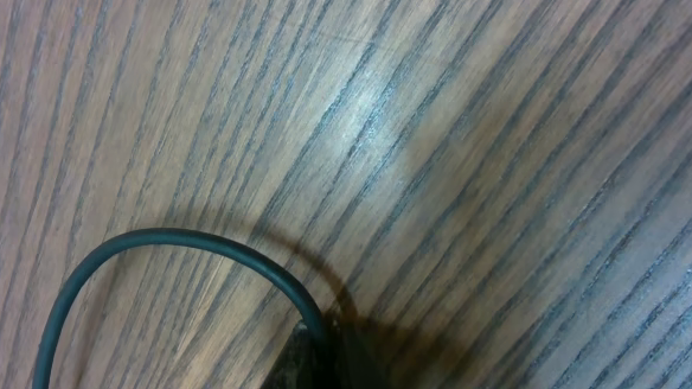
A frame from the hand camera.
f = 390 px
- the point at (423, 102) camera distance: 8.6 cm.
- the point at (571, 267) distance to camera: 8.2 cm.
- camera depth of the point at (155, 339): 11.3 cm.
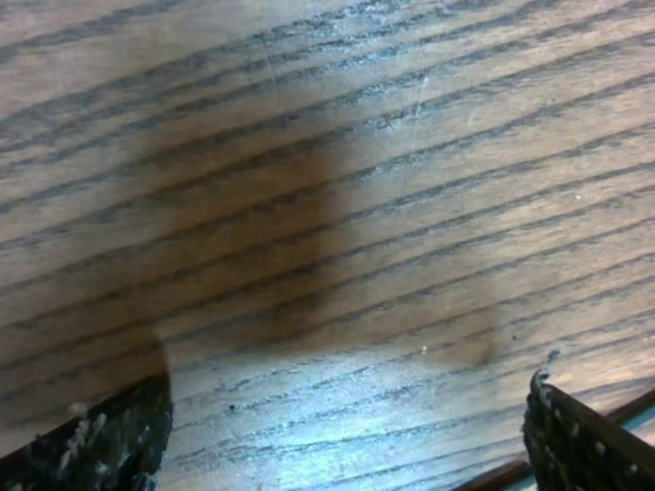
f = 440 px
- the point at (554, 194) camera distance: 9.9 cm.
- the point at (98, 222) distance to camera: 9.0 cm.
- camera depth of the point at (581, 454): 7.1 cm.
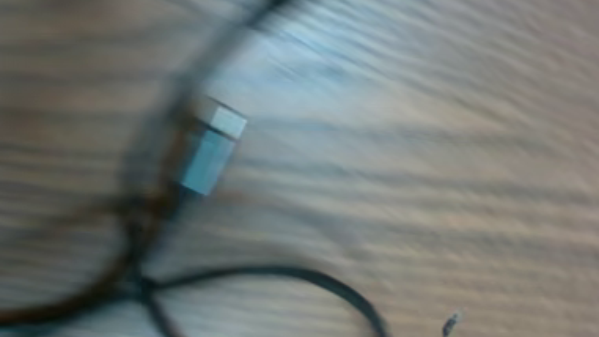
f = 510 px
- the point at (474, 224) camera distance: 21.0 cm.
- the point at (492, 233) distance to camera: 21.4 cm.
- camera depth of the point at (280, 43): 17.6 cm.
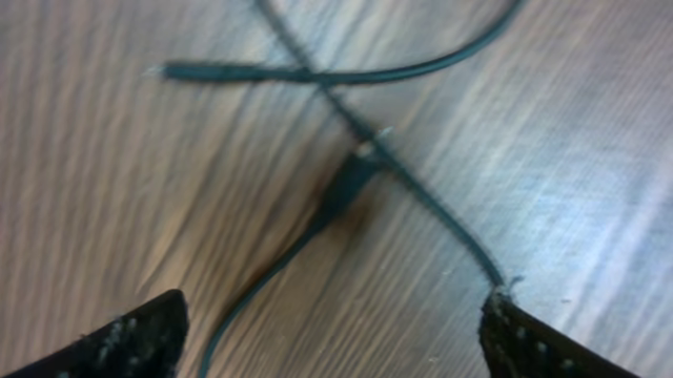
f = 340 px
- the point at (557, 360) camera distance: 6.3 cm.
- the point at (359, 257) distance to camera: 14.4 cm.
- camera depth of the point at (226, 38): 12.9 cm.
